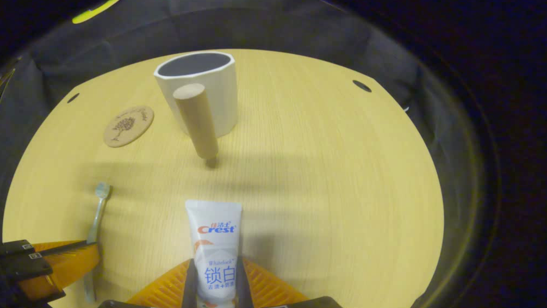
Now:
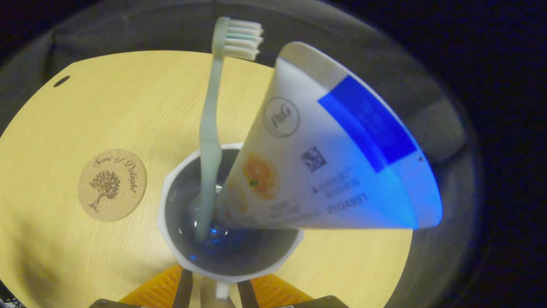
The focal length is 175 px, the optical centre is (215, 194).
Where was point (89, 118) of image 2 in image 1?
[106, 103]
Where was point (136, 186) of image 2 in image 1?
[146, 117]
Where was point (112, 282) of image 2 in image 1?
[125, 188]
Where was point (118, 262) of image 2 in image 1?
[133, 168]
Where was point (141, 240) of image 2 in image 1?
[153, 144]
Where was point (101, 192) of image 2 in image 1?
[121, 129]
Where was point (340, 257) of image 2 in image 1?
[340, 134]
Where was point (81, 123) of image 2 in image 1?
[100, 107]
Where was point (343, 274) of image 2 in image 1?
[356, 151]
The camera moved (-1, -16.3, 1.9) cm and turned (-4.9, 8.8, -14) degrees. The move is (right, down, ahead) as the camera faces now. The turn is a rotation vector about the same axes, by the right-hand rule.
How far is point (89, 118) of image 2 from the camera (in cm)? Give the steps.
Same point in image 1: (106, 103)
Lens distortion: too large to triangulate
Estimated depth ~ 19.9 cm
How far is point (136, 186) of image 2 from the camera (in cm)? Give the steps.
Same point in image 1: (146, 117)
Lens distortion: too large to triangulate
Estimated depth ~ 17.8 cm
